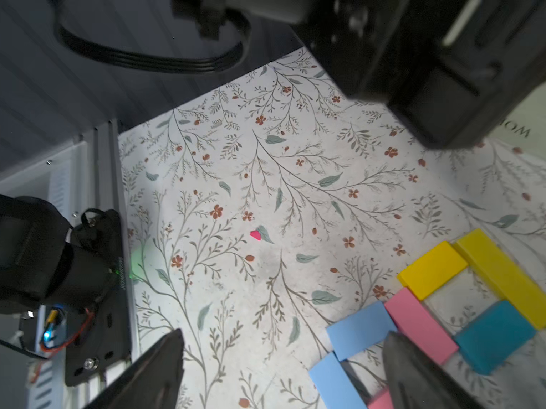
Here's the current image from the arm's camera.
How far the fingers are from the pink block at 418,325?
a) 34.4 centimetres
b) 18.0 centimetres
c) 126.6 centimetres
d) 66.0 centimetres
b)
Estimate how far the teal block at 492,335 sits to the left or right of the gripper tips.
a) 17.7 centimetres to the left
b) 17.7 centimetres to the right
b)
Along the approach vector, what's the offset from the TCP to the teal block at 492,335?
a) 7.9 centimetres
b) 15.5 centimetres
a)
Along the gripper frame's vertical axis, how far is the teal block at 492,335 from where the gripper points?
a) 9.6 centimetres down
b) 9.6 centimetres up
a)
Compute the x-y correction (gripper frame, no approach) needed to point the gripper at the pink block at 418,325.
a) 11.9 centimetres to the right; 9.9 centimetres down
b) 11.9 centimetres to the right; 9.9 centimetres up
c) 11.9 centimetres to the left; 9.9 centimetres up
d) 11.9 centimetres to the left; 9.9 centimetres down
a)
